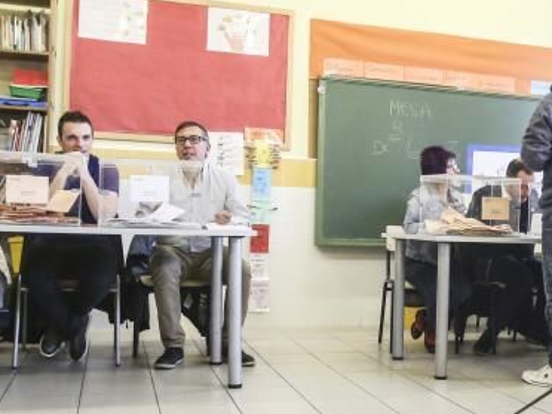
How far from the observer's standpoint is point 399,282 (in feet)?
14.4

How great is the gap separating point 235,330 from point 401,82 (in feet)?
9.33

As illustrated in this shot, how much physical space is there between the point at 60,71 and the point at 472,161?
2841mm

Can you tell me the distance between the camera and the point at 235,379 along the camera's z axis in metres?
3.61

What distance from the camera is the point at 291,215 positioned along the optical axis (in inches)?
227

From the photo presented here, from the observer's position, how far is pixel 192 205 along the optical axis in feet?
14.6

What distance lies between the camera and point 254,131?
573cm

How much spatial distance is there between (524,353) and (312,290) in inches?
67.7

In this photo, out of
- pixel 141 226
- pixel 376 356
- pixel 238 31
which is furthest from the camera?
pixel 238 31

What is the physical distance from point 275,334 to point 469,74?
244 centimetres

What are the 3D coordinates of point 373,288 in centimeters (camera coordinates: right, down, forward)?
(71, 60, 581)

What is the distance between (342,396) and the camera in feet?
11.3

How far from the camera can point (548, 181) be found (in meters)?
3.66

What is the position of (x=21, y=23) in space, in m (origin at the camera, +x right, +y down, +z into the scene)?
(-1.46, -1.08, 5.28)

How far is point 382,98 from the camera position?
5814mm

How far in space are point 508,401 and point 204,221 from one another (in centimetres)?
194

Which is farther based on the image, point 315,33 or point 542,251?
point 315,33

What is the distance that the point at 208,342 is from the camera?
4.30 m

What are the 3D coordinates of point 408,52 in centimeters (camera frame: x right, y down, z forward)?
(99, -114, 591)

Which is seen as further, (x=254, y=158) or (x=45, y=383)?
(x=254, y=158)

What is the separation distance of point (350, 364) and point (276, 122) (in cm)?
212

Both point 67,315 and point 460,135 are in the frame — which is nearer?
point 67,315

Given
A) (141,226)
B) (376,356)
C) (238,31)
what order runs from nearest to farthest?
(141,226) < (376,356) < (238,31)
